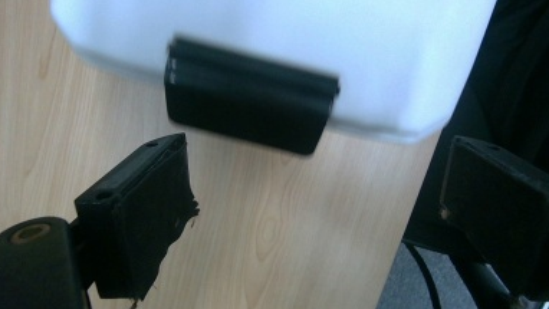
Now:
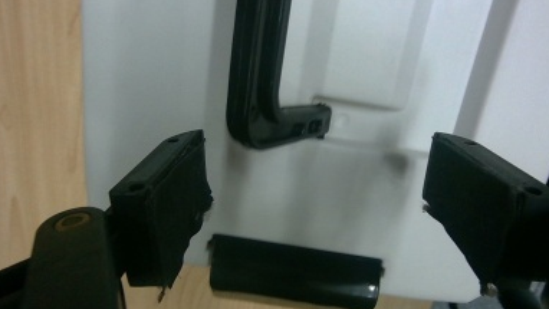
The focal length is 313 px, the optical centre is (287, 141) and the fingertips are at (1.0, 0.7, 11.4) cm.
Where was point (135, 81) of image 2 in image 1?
out of view
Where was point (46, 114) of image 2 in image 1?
[23, 14]
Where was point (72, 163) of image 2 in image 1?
[44, 70]
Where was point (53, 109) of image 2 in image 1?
[31, 11]
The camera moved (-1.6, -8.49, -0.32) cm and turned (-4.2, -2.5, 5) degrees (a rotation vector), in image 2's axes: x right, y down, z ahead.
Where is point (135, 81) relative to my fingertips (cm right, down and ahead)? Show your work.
Same point in image 1: out of view, so can't triangulate
Depth by eye ≈ 10.4 cm
Right of the camera = (x − centre x) × depth ÷ focal length = (135 − 287) × 10.4 ÷ 313 = -5.1 cm
Down from the camera = (y − centre y) × depth ÷ focal length = (81 − 141) × 10.4 ÷ 313 = -2.0 cm
From the fingertips = (right, down, depth) − fingertips = (-5.1, -2.0, 10.4) − (1.0, 0.7, 11.4) = (-6.1, -2.7, -1.0) cm
Between the fingers? no
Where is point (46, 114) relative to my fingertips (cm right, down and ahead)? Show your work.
Same point in image 1: (23, 14)
Lens distortion: small
Without the rotation = (23, 14) rotated by (4.2, 2.5, -5) degrees = (27, 15)
Parallax in y = 15 − 114 = -99 px
Pixels from centre = 15 − 141 = -126 px
Depth = (focal length × move down − pixels from centre × move ahead) ÷ parallax = (313 × (-8.49) − (-126) × (-0.32)) ÷ (-99) = (-2657.37 − 40.32) ÷ (-99) = -2697.69 ÷ (-99) = 27.2 cm
Right of the camera ≈ -21.2 cm
Down from the camera ≈ -2.4 cm
From the fingertips = (right, down, depth) − fingertips = (-21.2, -2.4, 27.2) − (1.0, 0.7, 11.4) = (-22.2, -3.1, 15.8) cm
Between the fingers? no
